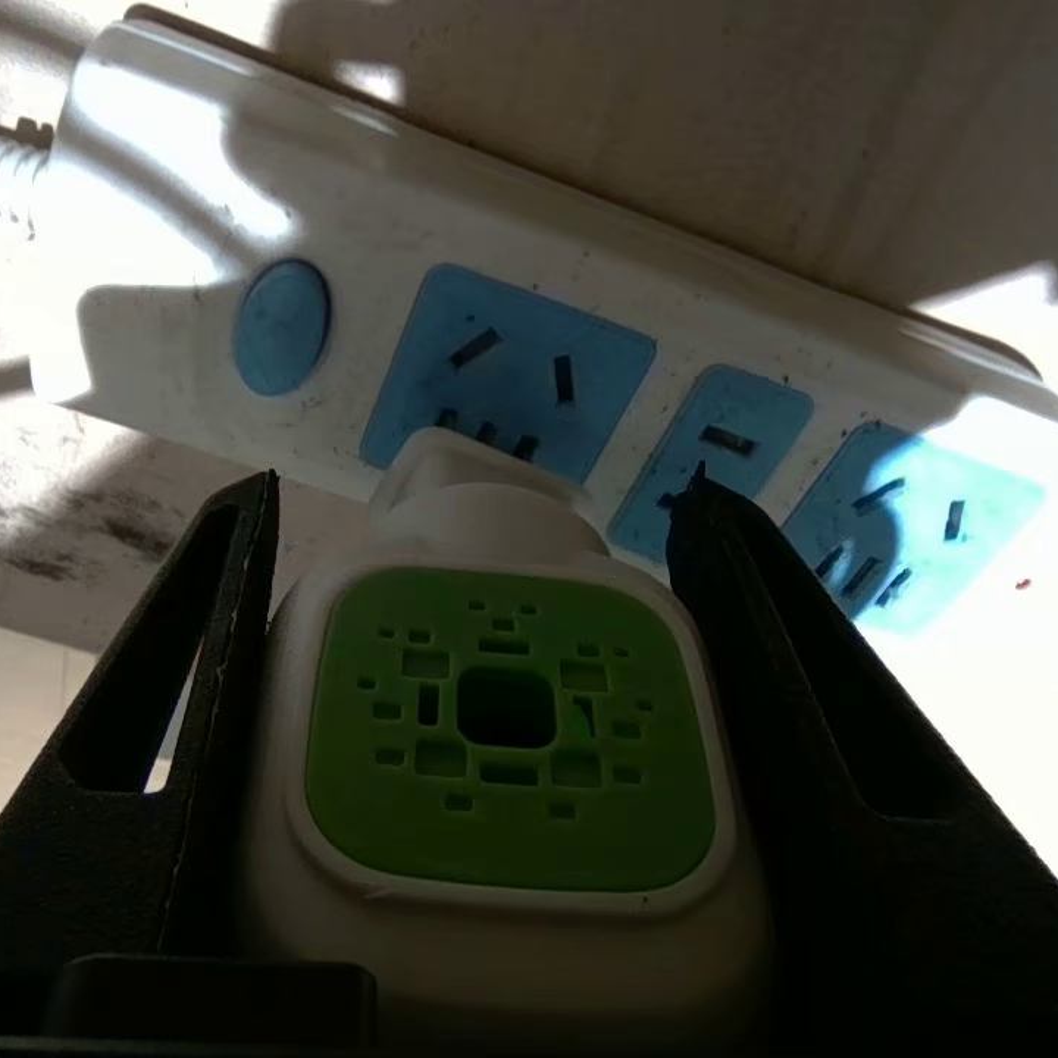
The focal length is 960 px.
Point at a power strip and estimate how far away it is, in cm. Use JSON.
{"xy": [343, 288], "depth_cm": 14.3}
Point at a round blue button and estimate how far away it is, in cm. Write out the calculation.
Location: (284, 313)
Edge pixels: (259, 394), (303, 262)
Span in pixels = √((303 − 259)² + (394 − 262)²) = 139 px
Actual span ≈ 2.2 cm
Distance = focal length × actual span / span in pixels = 960 × 2.2 / 139 = 15.2 cm
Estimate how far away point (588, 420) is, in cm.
15.3
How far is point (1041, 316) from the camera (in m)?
0.156
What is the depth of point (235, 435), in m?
0.156
